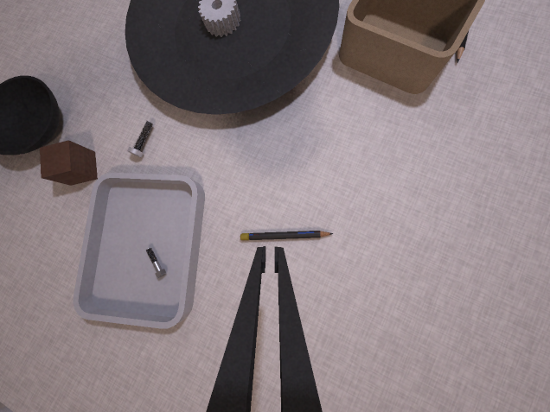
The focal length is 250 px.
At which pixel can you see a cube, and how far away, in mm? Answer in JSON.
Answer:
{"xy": [67, 163], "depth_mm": 254}

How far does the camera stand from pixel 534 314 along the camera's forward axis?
0.218 meters

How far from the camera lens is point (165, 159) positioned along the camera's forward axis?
280 millimetres

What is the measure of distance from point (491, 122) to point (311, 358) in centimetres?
28.4

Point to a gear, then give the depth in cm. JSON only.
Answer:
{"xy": [220, 17], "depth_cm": 27.0}

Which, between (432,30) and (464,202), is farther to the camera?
(432,30)

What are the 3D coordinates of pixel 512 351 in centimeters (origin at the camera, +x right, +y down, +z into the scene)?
(20.2, 12.4, 21.6)

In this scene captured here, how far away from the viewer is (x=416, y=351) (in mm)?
224

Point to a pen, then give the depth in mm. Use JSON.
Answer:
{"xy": [284, 235], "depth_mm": 245}

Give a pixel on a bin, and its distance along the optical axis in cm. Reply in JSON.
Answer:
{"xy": [412, 24], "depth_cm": 26.6}

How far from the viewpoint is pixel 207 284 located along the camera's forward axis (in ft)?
0.833

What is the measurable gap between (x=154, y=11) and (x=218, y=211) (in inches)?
9.89

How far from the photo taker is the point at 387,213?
0.244 m

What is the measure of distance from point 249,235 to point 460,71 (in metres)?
0.271

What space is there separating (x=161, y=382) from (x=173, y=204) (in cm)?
17.5

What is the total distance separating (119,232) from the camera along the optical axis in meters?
0.270

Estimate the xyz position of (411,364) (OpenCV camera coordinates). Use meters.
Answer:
(0.120, 0.140, 0.223)

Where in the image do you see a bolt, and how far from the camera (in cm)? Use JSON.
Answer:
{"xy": [156, 263], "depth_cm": 25.3}

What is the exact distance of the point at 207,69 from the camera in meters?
0.286

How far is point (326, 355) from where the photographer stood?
0.232m

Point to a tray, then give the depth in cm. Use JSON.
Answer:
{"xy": [124, 244], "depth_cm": 26.7}

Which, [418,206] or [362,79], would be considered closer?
[418,206]
